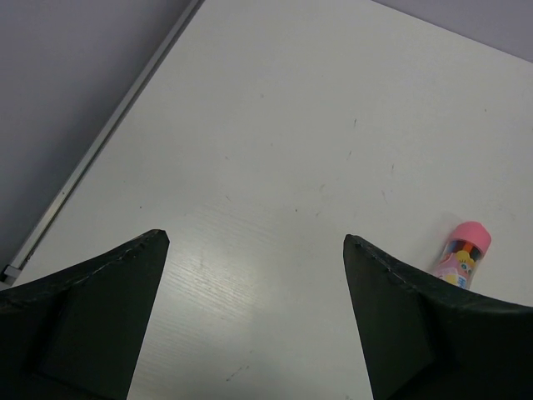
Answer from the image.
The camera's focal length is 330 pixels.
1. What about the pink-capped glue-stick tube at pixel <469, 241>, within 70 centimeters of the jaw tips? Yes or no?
yes
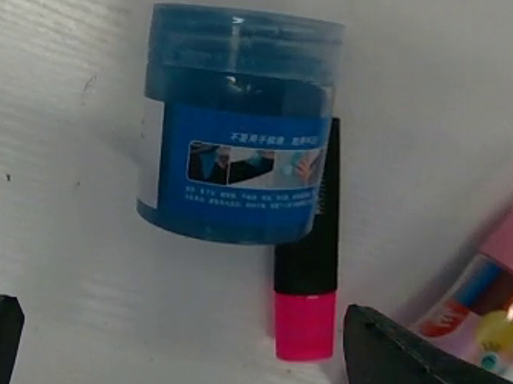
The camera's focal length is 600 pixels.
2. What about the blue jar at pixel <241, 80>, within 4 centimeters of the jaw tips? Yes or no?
no
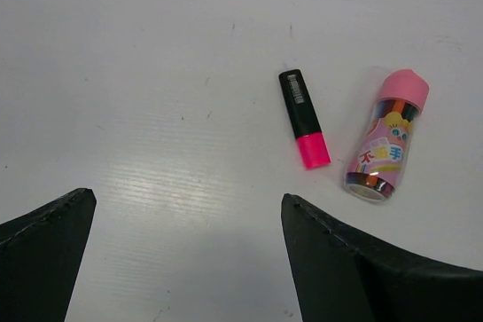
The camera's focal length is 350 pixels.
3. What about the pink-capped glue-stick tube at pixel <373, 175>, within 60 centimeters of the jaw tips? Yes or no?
yes
